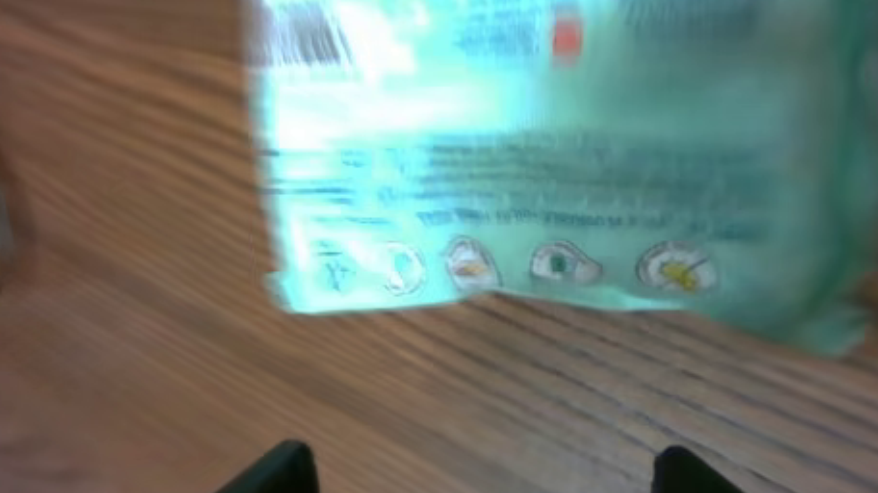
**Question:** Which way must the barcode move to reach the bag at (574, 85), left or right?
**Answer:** right

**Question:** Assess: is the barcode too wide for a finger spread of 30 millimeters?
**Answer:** no

